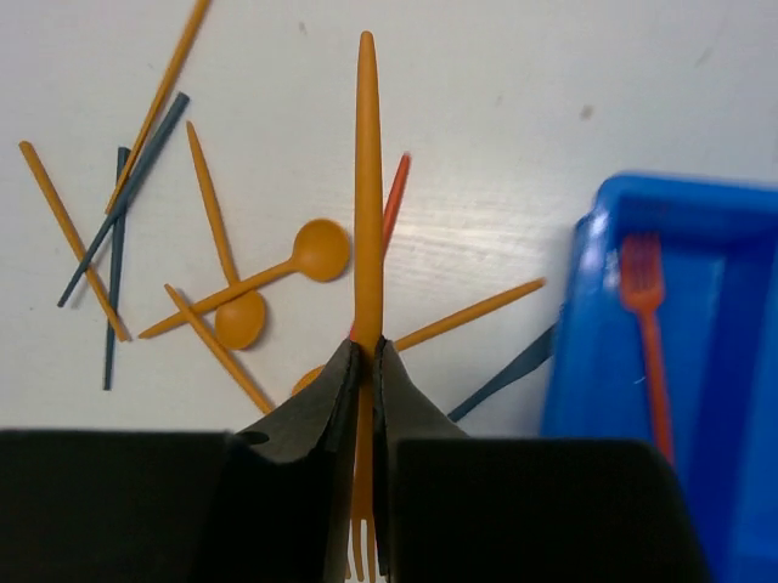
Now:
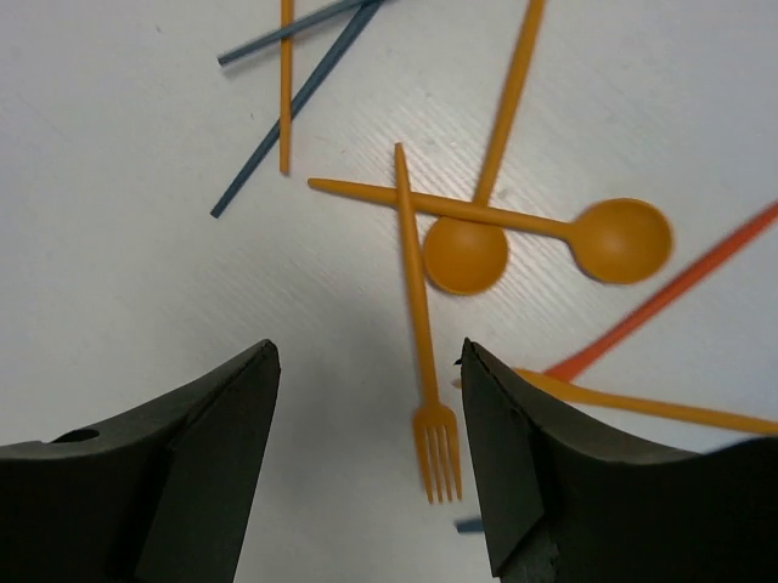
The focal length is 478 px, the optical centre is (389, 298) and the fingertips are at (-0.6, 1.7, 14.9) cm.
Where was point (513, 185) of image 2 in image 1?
[248, 258]
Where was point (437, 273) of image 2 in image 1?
[228, 344]
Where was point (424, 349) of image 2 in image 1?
[255, 393]
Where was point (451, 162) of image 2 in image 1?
[206, 271]
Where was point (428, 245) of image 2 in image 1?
[218, 330]
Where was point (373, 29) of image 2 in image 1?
[129, 230]
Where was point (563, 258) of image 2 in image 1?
[303, 280]
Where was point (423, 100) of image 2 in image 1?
[173, 248]
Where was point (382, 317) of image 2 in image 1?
[224, 389]
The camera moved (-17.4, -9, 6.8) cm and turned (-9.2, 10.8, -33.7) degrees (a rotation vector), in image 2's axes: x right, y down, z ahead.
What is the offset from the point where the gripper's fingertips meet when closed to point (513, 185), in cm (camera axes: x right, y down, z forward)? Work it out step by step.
Same point in image 1: (248, 258)
Lens distortion: small
Corrected for the turn = (248, 258) rotated by (9.2, -10.8, 33.7) degrees = (216, 69)
Shift in x = 216 - 513 = -297 px
Pixels from centre = 216 - 389 = -173 px
Depth = (focal length * move right - pixels from centre * move ahead) / shift = (478 * (-17.4) - (-173) * 6.8) / (-297) = (-8317.2 - (-1176.4)) / (-297) = -7140.8 / (-297) = 24.0 cm
Right of the camera = (x - centre x) * depth / focal length = (513 - 389) * 24.0 / 478 = 6.2 cm
Down from the camera = (y - centre y) * depth / focal length = (185 - 298) * 24.0 / 478 = -5.7 cm
Offset = (right, down, depth) - fingertips = (6.2, -5.7, 24.0) - (-0.6, 1.7, 14.9) = (6.8, -7.4, 9.1) cm
Would closing now pinch that exact spot? no
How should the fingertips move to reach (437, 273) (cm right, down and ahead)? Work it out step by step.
Same point in image 1: (228, 344)
Lens distortion: small
Corrected for the turn = (228, 344) rotated by (9.2, -10.8, 33.7) degrees = (146, 137)
Shift in x = 146 - 437 = -291 px
Pixels from centre = 146 - 389 = -243 px
Depth = (focal length * move right - pixels from centre * move ahead) / shift = (478 * (-17.4) - (-243) * 6.8) / (-291) = (-8317.2 - (-1652.4)) / (-291) = -6664.8 / (-291) = 22.9 cm
Right of the camera = (x - centre x) * depth / focal length = (437 - 389) * 22.9 / 478 = 2.3 cm
Down from the camera = (y - centre y) * depth / focal length = (273 - 298) * 22.9 / 478 = -1.2 cm
Offset = (right, down, depth) - fingertips = (2.3, -1.2, 22.9) - (-0.6, 1.7, 14.9) = (2.9, -2.9, 8.0) cm
Would closing now pinch that exact spot? no
